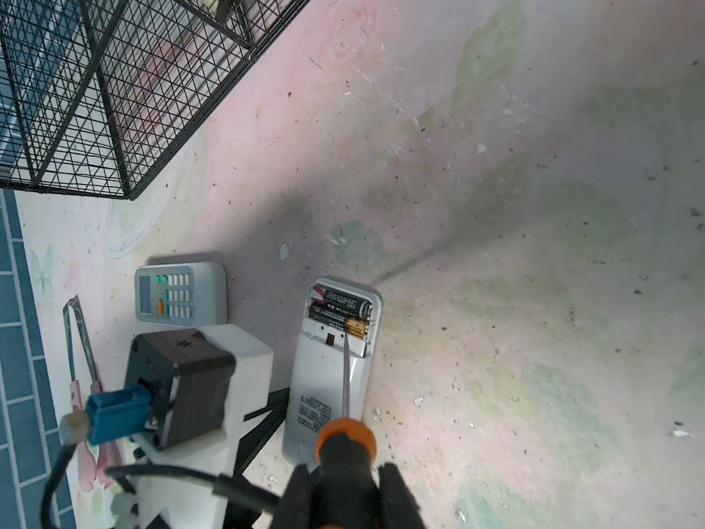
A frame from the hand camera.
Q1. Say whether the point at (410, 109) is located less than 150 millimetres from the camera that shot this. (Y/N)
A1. N

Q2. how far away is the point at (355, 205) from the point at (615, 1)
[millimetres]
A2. 148 millimetres

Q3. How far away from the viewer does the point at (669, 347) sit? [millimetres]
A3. 145 millimetres

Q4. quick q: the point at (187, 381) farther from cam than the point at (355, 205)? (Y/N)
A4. N

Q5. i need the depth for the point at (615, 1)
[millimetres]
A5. 157 millimetres

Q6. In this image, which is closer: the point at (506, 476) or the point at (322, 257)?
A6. the point at (506, 476)

